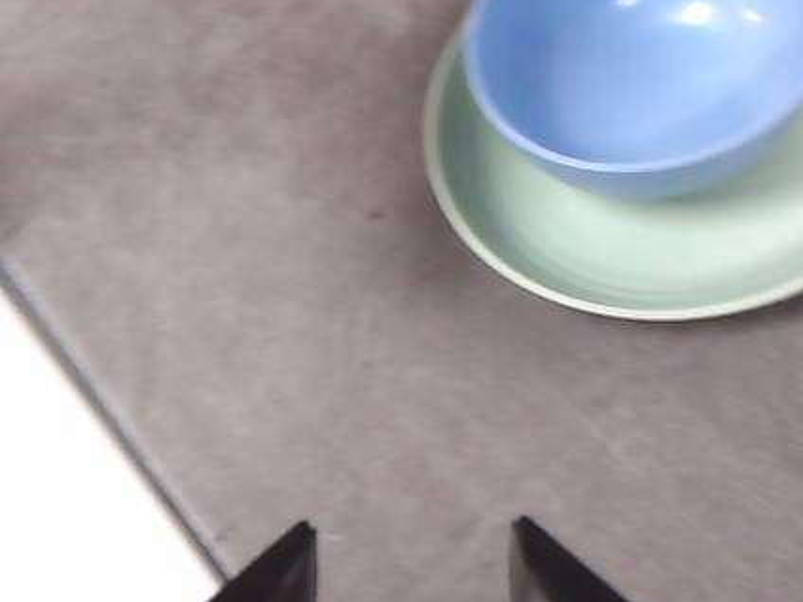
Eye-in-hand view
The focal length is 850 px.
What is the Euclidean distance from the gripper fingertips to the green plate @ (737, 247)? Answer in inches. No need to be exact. 10 inches
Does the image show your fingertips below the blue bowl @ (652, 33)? yes
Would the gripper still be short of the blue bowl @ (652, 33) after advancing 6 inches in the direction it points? yes
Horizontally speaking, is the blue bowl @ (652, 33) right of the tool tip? yes
